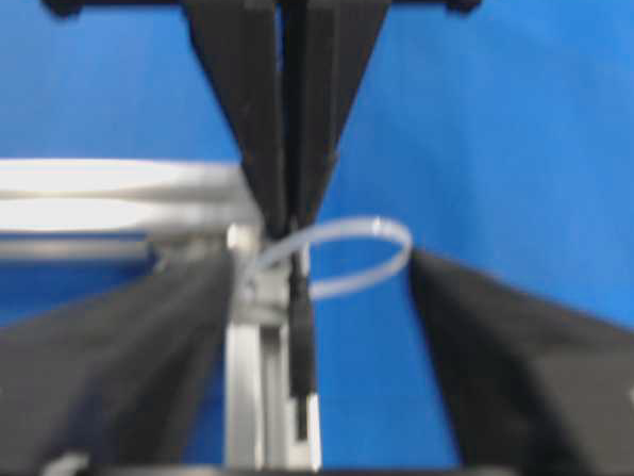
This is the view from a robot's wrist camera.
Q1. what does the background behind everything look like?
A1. it's a plain, bright blue surface.

Q2. Depth to pixel [297, 223], please. Use cm. Roughly is fine. Return JSON.
A2. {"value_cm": 21}

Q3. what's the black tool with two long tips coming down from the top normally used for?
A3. it's normally used for gripping or picking up small things.

Q4. Please tell me the depth of the spot at [300, 339] as seen from the camera. Use cm. Roughly is fine. Return JSON.
A4. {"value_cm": 19}

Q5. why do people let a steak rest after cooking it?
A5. resting helps the meat hold on to its juices when it's cut.

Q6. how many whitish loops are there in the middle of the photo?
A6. there's one whitish loop.

